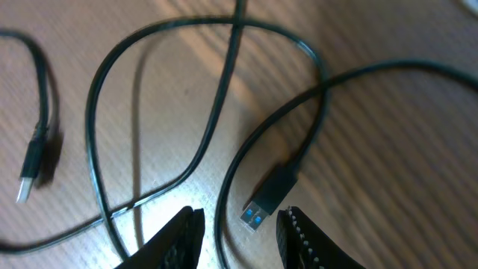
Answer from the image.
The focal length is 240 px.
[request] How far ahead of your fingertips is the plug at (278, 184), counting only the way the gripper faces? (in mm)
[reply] 44 mm
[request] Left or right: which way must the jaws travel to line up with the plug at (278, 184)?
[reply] right
